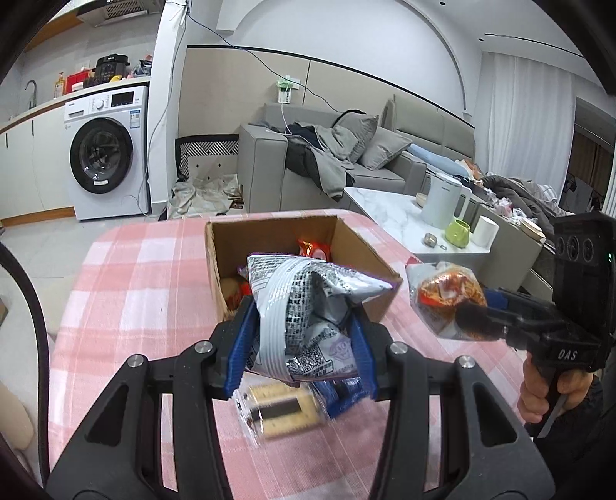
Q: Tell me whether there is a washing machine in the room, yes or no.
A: Yes
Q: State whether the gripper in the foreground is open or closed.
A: Closed around a packet
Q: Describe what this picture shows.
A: A gripper holds a printed packet in front of an open cardboard box on a checked tablecloth, while another hand-held gripper holds a snack package at the right, in a room with a sofa and a washing machine.
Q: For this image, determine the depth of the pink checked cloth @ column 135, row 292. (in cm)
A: 35.0 centimeters
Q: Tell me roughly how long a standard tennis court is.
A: About 24 metres (78 feet)
